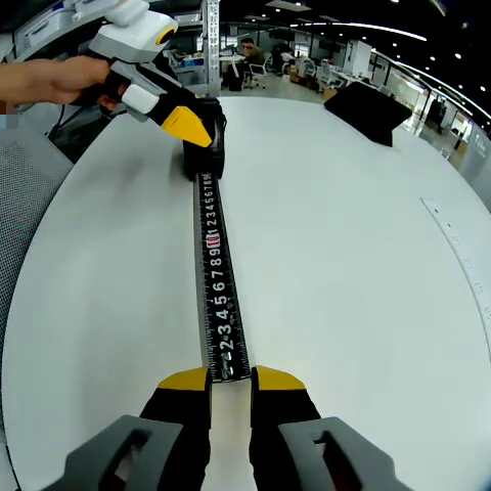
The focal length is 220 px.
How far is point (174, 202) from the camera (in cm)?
20.9
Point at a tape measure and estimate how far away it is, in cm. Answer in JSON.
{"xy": [216, 283], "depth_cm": 14.8}
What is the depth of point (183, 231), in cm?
18.6
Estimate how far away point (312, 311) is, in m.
0.148
